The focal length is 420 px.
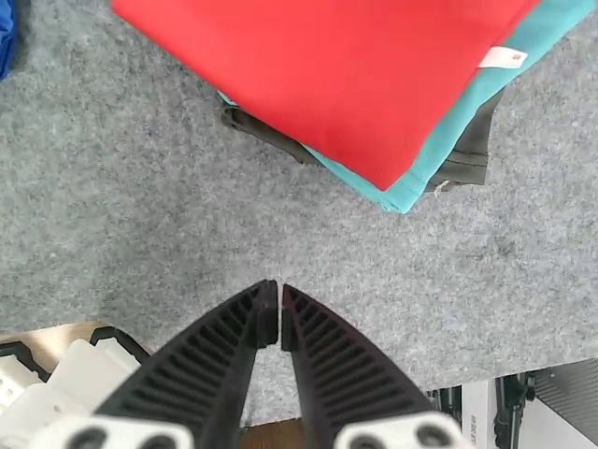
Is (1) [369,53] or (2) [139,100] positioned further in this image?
(2) [139,100]

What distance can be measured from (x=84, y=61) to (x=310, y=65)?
12.4 centimetres

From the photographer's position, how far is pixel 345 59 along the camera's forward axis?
6.76 inches

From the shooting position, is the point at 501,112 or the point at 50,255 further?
the point at 501,112

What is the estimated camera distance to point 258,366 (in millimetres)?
276

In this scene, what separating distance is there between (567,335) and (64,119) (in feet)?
1.187

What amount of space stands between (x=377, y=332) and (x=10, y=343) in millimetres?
224

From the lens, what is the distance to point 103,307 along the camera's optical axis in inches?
9.70

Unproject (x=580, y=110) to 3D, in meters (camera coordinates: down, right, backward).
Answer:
(-0.074, 0.176, -0.273)

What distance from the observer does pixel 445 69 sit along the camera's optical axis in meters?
0.175

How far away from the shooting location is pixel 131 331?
0.830 feet

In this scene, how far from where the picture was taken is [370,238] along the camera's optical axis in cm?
26.9

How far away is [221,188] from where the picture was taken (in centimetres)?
24.3

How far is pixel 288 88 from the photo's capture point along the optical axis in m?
0.172

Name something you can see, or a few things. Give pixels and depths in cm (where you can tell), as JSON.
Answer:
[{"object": "teal shirt", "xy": [452, 123], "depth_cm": 20.3}, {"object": "dark garment", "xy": [266, 132]}, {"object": "red shirt", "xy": [327, 76], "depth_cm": 17.1}]

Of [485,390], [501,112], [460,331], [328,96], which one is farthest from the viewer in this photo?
[485,390]

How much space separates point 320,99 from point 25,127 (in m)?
0.157

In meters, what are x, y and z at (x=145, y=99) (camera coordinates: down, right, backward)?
(-0.067, -0.086, -0.224)
